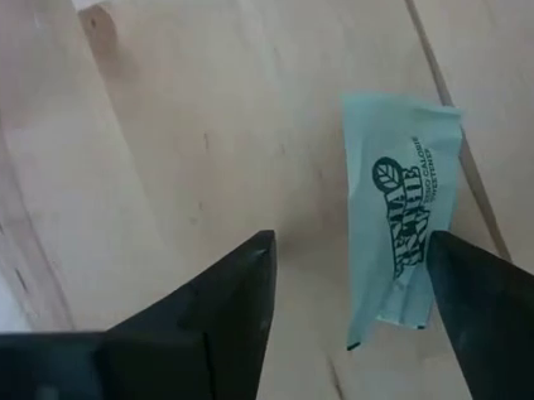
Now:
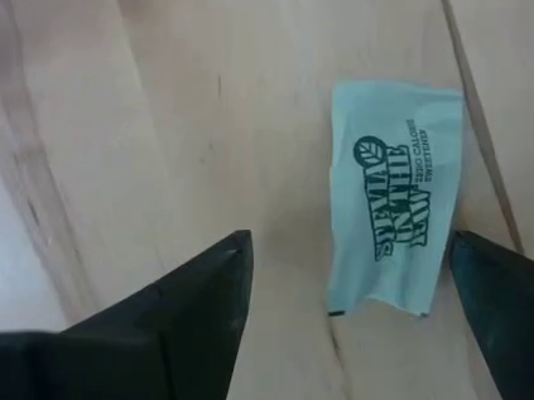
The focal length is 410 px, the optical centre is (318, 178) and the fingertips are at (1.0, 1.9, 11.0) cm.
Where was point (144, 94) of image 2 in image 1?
[129, 152]
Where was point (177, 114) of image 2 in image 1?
[164, 170]
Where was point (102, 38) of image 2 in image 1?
[83, 99]
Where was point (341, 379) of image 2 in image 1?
out of view
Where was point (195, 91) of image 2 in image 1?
[181, 146]
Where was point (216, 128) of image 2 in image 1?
[204, 185]
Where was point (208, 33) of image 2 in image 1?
[192, 87]
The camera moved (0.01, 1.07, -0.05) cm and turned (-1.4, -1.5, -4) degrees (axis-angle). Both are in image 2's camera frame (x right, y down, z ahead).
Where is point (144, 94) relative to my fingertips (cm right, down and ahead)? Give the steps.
Match in image 1: (129, 152)
Lens distortion: small
Corrected for the turn = (129, 152) rotated by (1.4, 1.5, 4) degrees = (144, 130)
Disparity in y = 130 - 94 = 36 px
Pixels from centre = 130 - 178 = -48 px
Depth = (focal length · move down - pixels from centre · move ahead) / disparity = (410 · 1.07 - (-48) · (-0.05)) / 36 = (438.7 - 2.4) / 36 = 436.3 / 36 = 12.1 cm
Right of the camera = (x - centre x) · depth / focal length = (144 - 318) · 12.1 / 410 = -5.1 cm
Down from the camera = (y - centre y) · depth / focal length = (94 - 178) · 12.1 / 410 = -2.5 cm
From the fingertips = (right, down, depth) - fingertips = (-5.1, -2.5, 12.1) - (1.0, 1.9, 11.0) = (-6.1, -4.4, 1.1) cm
Is that point where the fingertips would close? no
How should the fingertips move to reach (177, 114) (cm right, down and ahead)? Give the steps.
Match in image 1: (164, 170)
Lens distortion: small
Corrected for the turn = (164, 170) rotated by (1.4, 1.5, 4) degrees = (177, 150)
Disparity in y = 150 - 114 = 36 px
Pixels from centre = 150 - 178 = -28 px
Depth = (focal length · move down - pixels from centre · move ahead) / disparity = (410 · 1.07 - (-28) · (-0.05)) / 36 = (438.7 - 1.4) / 36 = 437.3 / 36 = 12.1 cm
Right of the camera = (x - centre x) · depth / focal length = (177 - 318) · 12.1 / 410 = -4.2 cm
Down from the camera = (y - centre y) · depth / focal length = (114 - 178) · 12.1 / 410 = -1.9 cm
From the fingertips = (right, down, depth) - fingertips = (-4.2, -1.9, 12.1) - (1.0, 1.9, 11.0) = (-5.2, -3.8, 1.1) cm
Is that point where the fingertips would close? no
